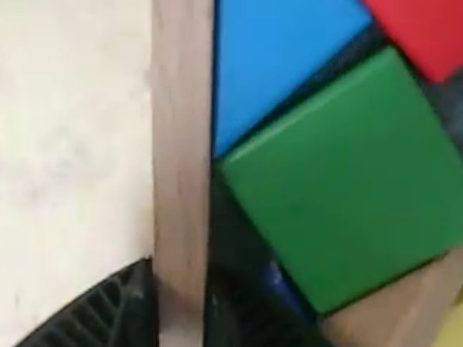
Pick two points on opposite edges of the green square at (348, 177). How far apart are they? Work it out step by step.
Physical size ~ 3.8 cm
Endpoints: (303, 103), (406, 272)
Size in the image = sqrt((406 - 303)**2 + (272 - 103)**2) = 198 px
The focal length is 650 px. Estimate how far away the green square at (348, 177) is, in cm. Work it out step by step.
Depth = focal length * physical size / size in the image = 650 * 3.8 / 198 = 12.5 cm
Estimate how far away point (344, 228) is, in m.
0.120
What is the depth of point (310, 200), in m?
0.118
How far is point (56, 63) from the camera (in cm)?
12.2
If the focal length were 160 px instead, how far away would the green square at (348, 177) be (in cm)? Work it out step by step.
Depth = focal length * physical size / size in the image = 160 * 3.8 / 198 = 3.1 cm
